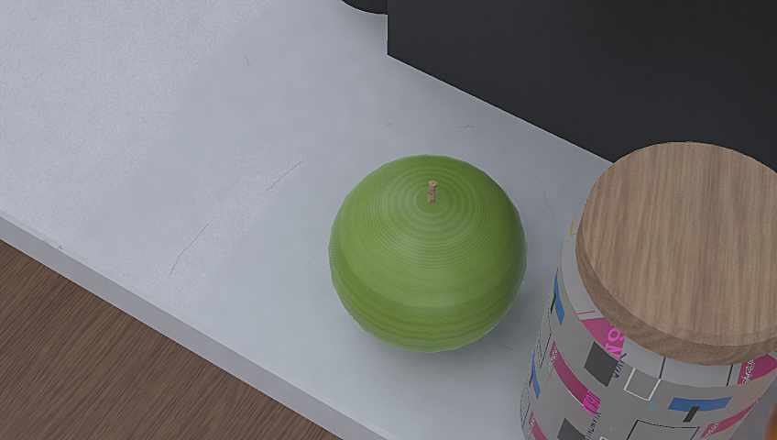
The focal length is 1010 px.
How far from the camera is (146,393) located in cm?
134.3

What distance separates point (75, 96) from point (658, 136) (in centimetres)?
25.5

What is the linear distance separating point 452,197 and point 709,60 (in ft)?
0.36

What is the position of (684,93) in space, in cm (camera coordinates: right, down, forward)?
(11.3, -4.8, 38.4)

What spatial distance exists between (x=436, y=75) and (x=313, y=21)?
68 mm

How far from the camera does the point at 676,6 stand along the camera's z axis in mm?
357

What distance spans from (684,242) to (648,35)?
135 millimetres

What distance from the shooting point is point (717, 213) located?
0.27 m

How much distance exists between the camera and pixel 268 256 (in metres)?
0.41

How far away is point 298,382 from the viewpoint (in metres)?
0.38

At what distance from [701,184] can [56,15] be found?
0.33 metres

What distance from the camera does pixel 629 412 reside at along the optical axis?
0.931ft

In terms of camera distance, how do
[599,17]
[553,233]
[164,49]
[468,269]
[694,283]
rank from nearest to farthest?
[694,283] → [468,269] → [599,17] → [553,233] → [164,49]

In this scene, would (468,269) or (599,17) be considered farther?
(599,17)

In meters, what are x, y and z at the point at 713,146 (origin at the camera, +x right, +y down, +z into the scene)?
(0.090, -0.020, 0.280)

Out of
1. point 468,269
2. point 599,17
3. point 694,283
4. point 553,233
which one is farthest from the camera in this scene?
point 553,233

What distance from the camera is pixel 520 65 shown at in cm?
42.4

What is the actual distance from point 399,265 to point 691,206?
0.10 m

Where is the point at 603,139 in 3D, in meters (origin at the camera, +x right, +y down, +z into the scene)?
(0.091, -0.034, 0.429)

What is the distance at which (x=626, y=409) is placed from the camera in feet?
0.93

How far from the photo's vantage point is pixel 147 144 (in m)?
0.44

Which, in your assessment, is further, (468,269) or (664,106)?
(664,106)

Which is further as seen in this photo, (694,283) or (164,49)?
(164,49)
